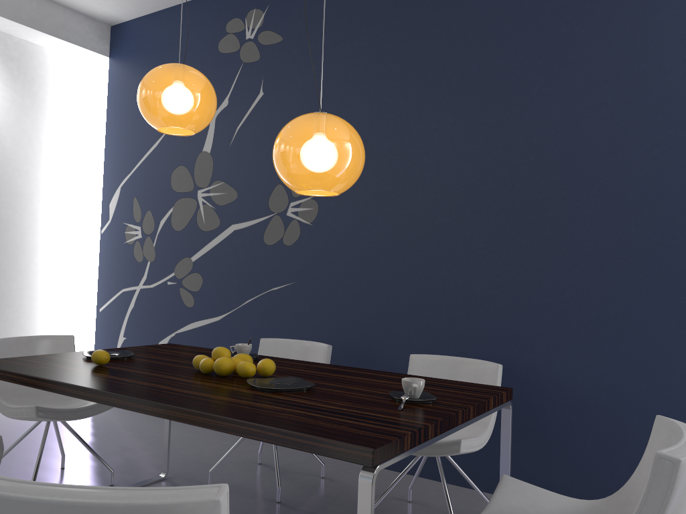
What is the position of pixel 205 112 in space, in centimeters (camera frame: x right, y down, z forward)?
(-62, -65, 269)

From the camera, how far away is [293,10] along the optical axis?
4.39 m

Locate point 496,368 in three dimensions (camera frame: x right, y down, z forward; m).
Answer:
(0.77, 0.56, 2.98)

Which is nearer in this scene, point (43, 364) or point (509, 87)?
point (43, 364)

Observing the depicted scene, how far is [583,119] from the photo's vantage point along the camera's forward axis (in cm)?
323

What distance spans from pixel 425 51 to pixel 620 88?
1.22m

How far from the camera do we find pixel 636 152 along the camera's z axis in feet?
10.1

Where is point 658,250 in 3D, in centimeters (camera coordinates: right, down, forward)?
(159, -3, 300)

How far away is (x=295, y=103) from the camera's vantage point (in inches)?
170

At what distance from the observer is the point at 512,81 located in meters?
3.46

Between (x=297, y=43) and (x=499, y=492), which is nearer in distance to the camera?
(x=499, y=492)

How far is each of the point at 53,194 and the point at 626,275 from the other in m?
4.80

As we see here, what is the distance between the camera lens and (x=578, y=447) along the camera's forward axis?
3.16 meters

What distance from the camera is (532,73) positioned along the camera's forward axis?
3.40 m

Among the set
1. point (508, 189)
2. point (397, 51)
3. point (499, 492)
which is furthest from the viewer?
point (397, 51)

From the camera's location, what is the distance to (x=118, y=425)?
460cm

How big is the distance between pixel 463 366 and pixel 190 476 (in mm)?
1737

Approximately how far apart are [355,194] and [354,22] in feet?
3.92

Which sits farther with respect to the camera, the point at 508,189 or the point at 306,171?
the point at 508,189

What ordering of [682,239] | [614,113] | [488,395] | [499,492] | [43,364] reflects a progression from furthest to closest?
[614,113]
[682,239]
[43,364]
[488,395]
[499,492]

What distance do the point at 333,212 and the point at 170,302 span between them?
5.75 ft

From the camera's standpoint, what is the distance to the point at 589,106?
3.22m

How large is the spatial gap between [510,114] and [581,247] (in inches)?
34.4
